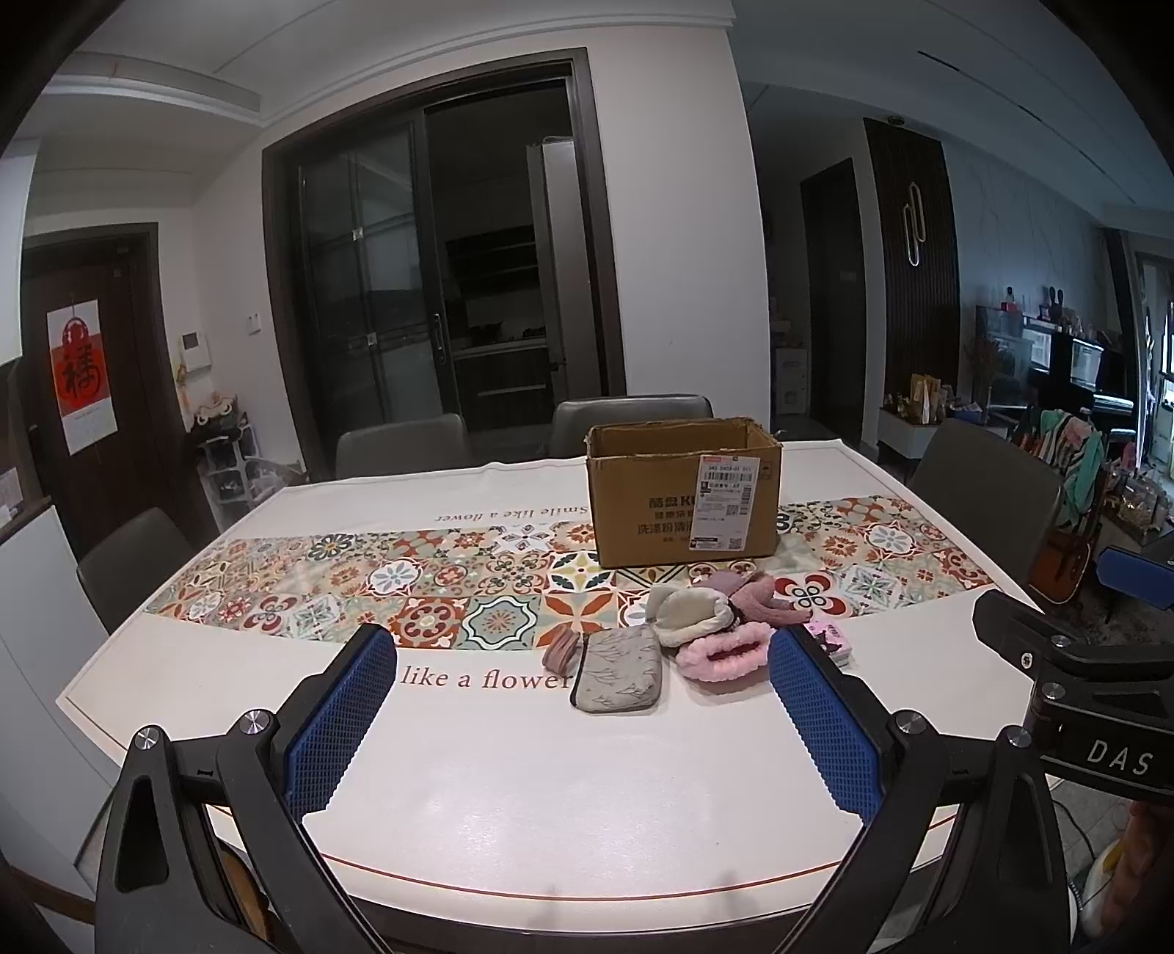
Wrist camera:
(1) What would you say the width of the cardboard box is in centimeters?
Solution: Maybe 23.0 cm.
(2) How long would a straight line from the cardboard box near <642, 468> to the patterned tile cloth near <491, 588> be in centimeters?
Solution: My estimate is 24.4 cm.
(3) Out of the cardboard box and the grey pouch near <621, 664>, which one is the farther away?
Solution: the cardboard box
